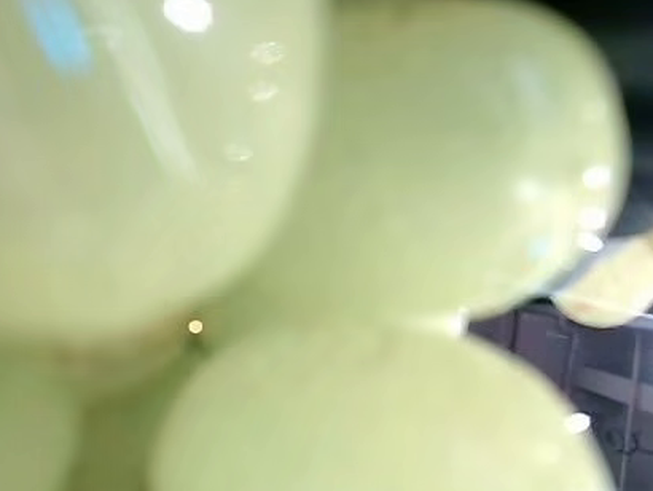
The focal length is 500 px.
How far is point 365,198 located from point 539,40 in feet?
0.09

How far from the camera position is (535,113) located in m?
0.06

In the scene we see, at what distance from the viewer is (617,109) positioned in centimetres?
7.5

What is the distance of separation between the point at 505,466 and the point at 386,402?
0.02 metres

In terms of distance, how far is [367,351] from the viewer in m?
0.06

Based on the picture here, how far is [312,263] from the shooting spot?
5.8 cm

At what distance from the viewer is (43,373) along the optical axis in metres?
0.06

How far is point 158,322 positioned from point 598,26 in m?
0.07

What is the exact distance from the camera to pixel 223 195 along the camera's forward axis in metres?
0.06

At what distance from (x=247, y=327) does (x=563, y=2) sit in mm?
61

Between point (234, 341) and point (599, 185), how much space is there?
51 mm

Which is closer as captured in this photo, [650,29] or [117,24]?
[117,24]

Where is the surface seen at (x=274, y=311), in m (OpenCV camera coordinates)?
(-0.006, 0.008, 0.060)

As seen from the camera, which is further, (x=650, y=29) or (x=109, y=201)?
(x=650, y=29)

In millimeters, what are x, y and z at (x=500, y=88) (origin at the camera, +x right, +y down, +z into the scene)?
(20, -18, 59)

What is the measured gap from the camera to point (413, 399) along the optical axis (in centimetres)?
5.8

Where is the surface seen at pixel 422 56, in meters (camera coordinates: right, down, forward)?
(0.011, -0.021, 0.059)

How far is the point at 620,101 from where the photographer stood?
78 mm

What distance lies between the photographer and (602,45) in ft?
0.24

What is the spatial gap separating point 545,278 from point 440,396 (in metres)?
0.02
